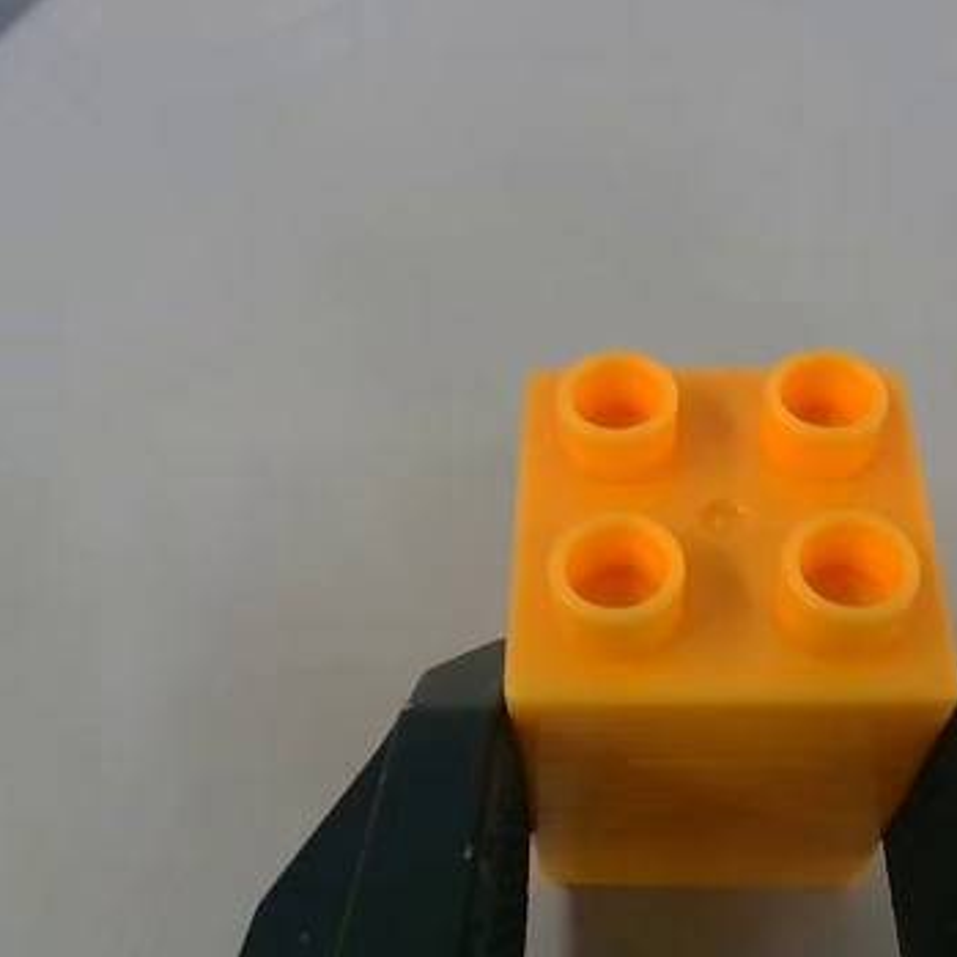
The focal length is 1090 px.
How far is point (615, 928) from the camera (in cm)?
9.2
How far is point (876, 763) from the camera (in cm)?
8.2
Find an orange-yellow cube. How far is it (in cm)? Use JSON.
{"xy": [728, 610], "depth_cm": 7.9}
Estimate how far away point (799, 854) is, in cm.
9.2
